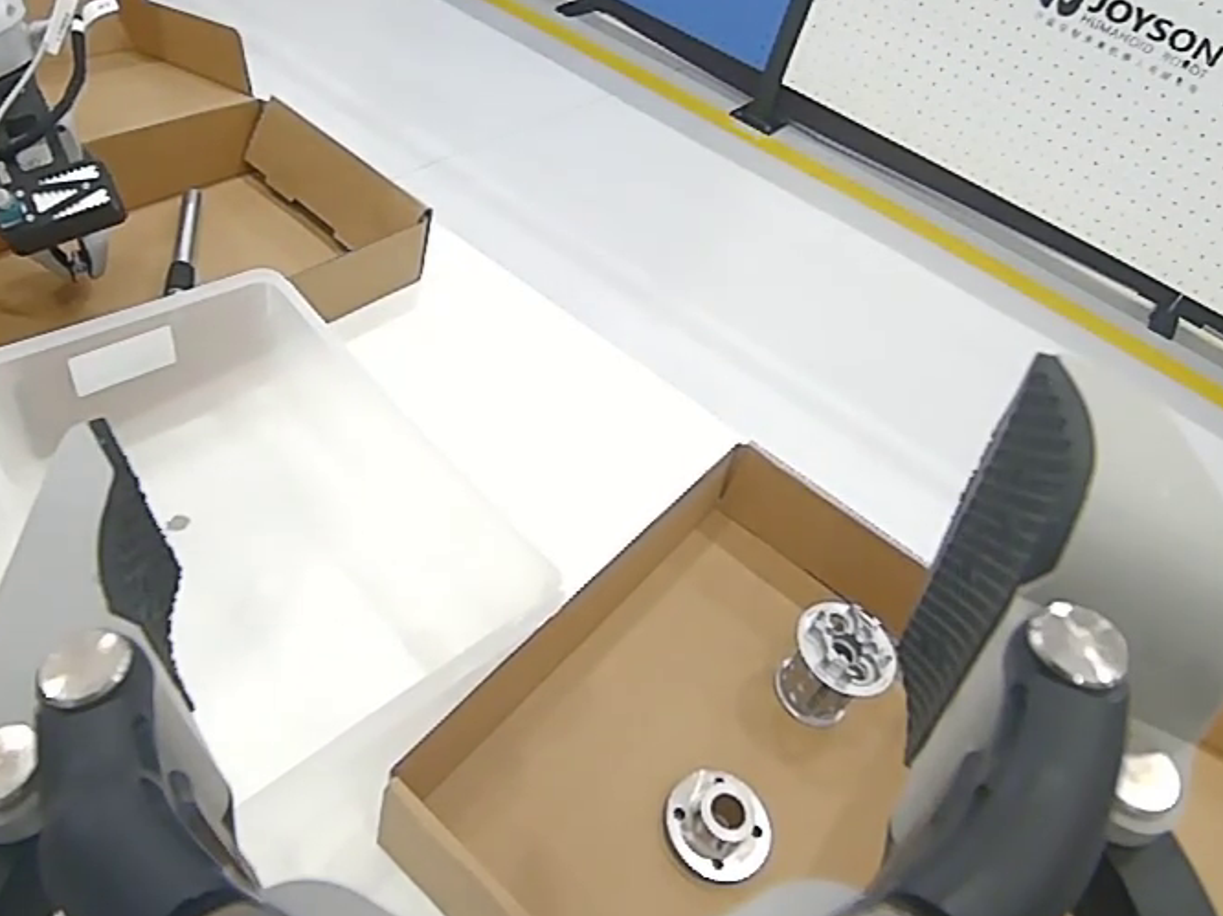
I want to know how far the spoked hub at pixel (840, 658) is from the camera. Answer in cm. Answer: About 49.3cm.
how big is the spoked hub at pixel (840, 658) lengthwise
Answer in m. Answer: Approximately 0.072m.
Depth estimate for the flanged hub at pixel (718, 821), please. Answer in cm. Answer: Close to 45.9cm.
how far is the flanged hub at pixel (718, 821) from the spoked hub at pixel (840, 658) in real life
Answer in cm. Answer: The distance is about 10.6cm.
